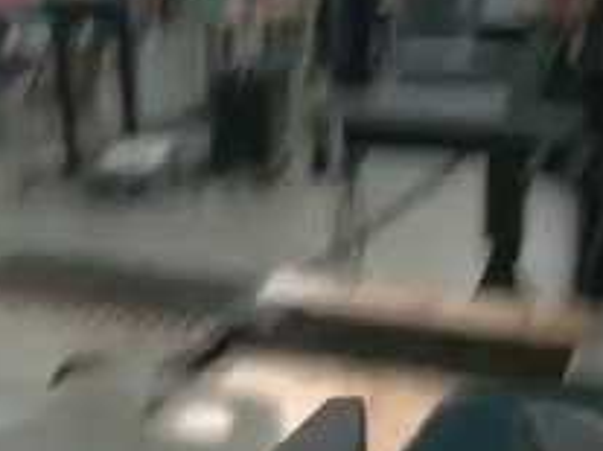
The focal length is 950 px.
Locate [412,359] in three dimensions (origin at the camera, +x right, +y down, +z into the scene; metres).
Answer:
(0.089, 0.107, 0.742)

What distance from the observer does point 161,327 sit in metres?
3.03

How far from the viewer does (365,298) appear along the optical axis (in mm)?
878

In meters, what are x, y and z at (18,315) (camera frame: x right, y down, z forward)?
(-0.934, 0.304, 3.183)

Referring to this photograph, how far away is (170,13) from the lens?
4.87m

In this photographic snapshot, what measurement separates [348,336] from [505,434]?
268mm

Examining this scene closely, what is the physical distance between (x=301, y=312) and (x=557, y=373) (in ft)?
0.78

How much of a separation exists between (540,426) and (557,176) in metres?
0.46

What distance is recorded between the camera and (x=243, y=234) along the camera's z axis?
393.4 cm

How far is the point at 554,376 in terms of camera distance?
705mm

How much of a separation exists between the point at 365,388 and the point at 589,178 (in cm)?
27.8

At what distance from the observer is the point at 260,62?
15.501 ft

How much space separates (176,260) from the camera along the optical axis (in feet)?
11.96

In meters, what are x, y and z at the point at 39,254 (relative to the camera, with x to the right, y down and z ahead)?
(-1.024, 0.119, 3.776)

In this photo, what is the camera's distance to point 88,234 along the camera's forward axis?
4.00 m

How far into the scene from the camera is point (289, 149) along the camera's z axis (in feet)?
15.49

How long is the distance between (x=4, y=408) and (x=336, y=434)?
261.6 centimetres
